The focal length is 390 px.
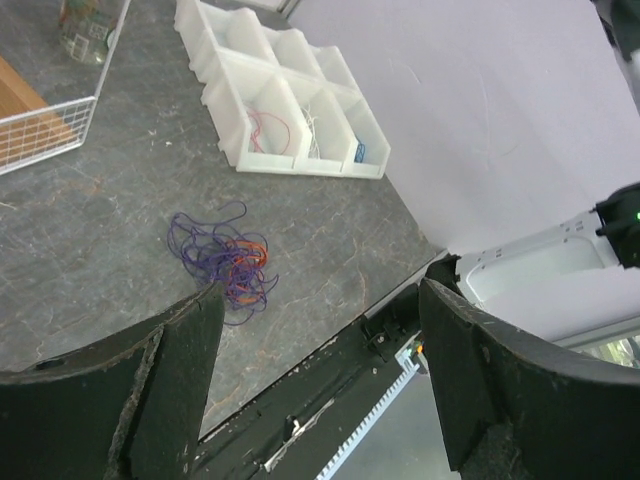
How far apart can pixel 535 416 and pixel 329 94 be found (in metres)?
0.748

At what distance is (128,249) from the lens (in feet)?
1.433

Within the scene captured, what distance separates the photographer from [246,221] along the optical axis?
569 millimetres

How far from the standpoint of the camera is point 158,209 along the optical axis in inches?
19.08

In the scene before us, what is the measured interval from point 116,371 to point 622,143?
0.843 meters

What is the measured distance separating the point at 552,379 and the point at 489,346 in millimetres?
24

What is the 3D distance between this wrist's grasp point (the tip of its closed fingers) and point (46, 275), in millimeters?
349

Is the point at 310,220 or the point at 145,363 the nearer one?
the point at 145,363

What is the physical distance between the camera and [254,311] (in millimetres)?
507

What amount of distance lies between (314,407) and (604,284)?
0.623 m

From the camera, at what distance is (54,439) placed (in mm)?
57

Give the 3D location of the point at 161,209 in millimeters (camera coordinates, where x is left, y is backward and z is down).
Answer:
(206, -488, -39)

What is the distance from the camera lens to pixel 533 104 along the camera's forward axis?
73.9 cm

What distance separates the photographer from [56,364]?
74 mm

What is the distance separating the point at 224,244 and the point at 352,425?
295 mm

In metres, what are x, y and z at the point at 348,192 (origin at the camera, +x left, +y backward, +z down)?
(-0.044, -0.775, -0.096)

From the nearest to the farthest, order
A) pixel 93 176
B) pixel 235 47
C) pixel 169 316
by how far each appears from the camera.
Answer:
pixel 169 316 → pixel 93 176 → pixel 235 47

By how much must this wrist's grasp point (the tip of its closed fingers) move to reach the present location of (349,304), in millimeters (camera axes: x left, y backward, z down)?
(-40, -479, 82)

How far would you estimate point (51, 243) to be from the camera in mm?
390

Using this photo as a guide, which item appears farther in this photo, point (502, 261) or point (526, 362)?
point (502, 261)

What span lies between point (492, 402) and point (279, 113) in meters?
0.638

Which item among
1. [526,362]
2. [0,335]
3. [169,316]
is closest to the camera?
[526,362]

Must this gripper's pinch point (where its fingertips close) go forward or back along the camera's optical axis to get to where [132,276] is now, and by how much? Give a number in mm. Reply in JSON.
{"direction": "forward", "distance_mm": 277}

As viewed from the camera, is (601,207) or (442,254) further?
(442,254)

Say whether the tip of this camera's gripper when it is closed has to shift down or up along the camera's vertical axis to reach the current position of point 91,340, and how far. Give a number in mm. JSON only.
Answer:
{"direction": "down", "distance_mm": 76}

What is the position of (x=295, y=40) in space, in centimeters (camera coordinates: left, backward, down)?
(6.2, -78.5, -40.4)

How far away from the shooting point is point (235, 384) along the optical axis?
17.51 inches
